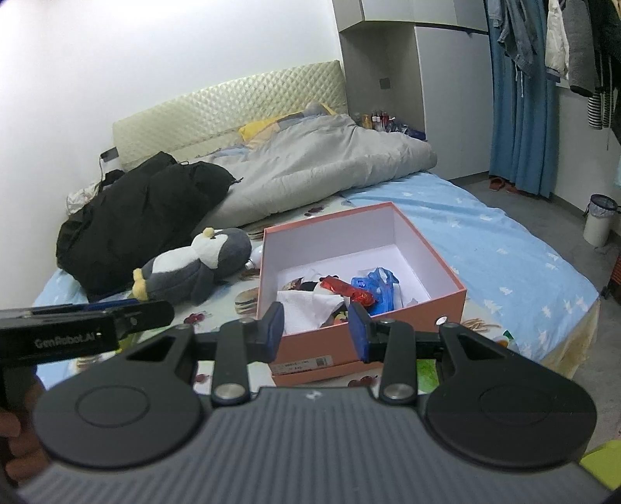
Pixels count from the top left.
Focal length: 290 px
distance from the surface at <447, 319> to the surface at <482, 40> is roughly 2.31 metres
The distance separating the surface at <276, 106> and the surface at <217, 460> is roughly 2.17 metres.
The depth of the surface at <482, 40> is 1.55 metres.
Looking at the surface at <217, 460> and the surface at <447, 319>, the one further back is the surface at <447, 319>.
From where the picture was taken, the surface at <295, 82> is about 1.89 metres away.
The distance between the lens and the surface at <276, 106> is 1.94 metres.
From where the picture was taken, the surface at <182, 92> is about 1.79 metres away.
